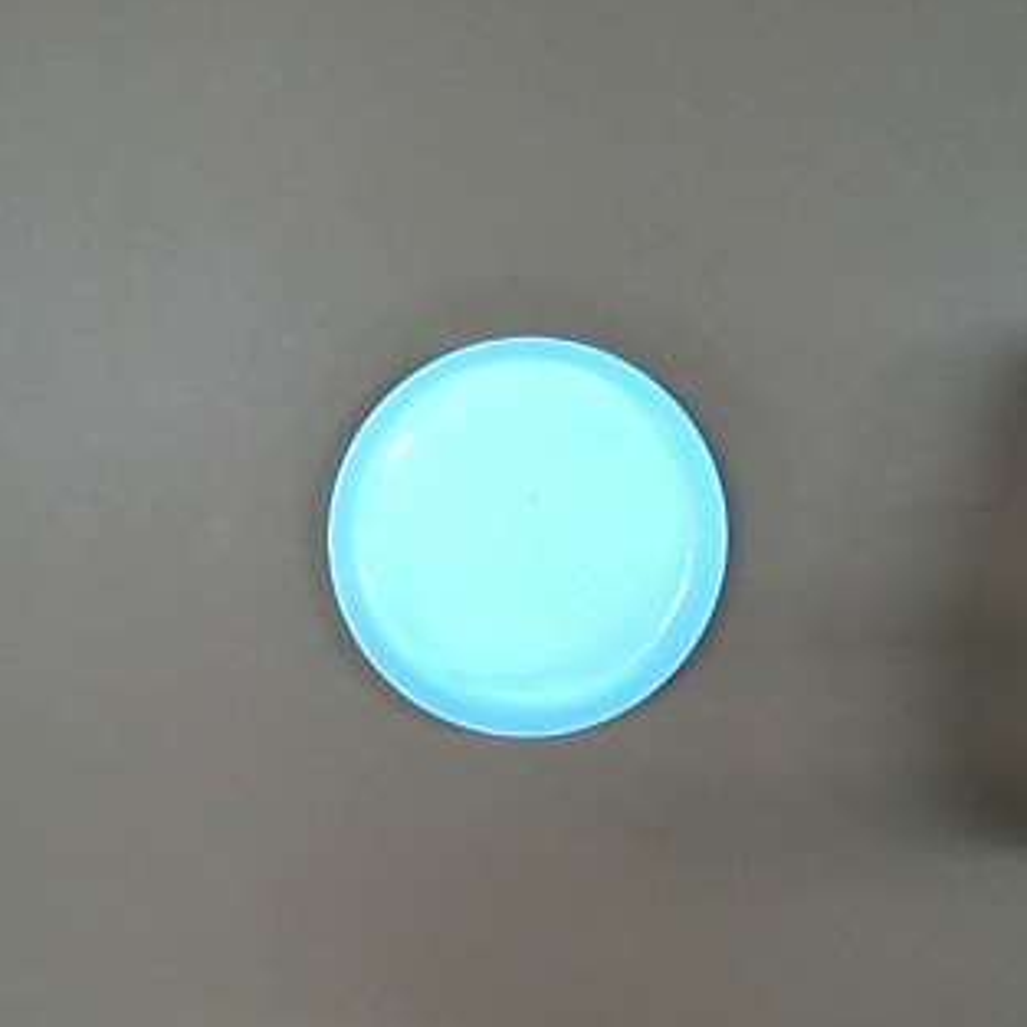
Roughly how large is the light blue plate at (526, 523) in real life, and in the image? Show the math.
True size ≈ 18.5 cm
Edge pixels: (528, 339), (528, 736)
Size in pixels = 736 − 339 = 397 px
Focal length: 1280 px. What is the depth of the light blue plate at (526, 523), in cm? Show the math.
Distance = focal length × true size ÷ size in pixels = 1280 × 18.5 ÷ 397 = 59.6 cm
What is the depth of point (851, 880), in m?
0.636
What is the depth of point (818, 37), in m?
0.572
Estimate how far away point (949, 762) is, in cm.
62.5
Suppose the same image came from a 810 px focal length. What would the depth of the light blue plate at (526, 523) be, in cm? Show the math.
Distance = focal length × true size ÷ size in pixels = 810 × 18.5 ÷ 397 = 37.7 cm
